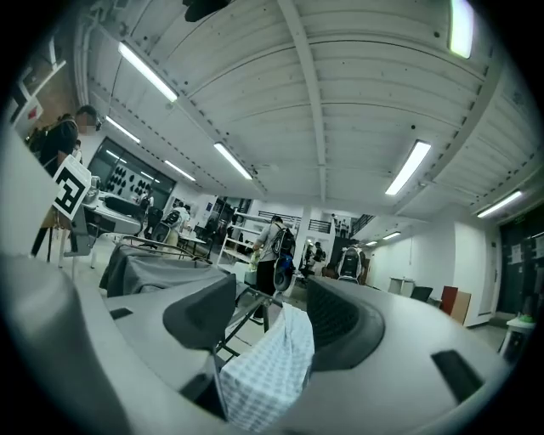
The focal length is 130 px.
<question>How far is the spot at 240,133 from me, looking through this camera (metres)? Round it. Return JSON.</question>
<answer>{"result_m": 2.09}</answer>
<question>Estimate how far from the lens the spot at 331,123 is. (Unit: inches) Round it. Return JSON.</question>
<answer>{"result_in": 57}</answer>
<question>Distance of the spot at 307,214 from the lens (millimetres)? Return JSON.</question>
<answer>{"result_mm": 3624}</answer>
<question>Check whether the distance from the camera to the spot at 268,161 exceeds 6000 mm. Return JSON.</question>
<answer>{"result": false}</answer>
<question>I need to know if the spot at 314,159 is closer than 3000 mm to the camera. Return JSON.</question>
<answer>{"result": true}</answer>
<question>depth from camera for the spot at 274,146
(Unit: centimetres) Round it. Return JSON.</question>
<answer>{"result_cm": 222}</answer>
